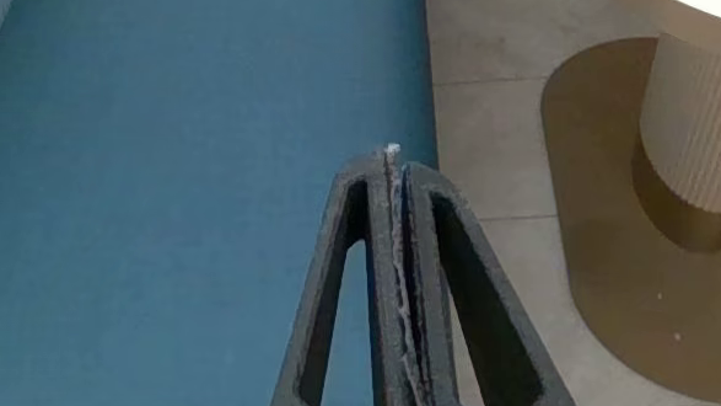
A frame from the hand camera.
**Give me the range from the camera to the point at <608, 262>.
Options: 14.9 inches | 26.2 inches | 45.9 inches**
45.9 inches

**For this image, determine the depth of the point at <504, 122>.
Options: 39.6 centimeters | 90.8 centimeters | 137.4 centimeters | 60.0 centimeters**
137.4 centimeters

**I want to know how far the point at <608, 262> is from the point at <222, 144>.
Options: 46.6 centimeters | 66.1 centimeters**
66.1 centimeters

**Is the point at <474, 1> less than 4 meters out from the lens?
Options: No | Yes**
Yes

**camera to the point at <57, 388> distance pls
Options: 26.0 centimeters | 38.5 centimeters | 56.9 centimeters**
56.9 centimeters

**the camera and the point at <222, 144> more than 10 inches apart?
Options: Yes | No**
Yes

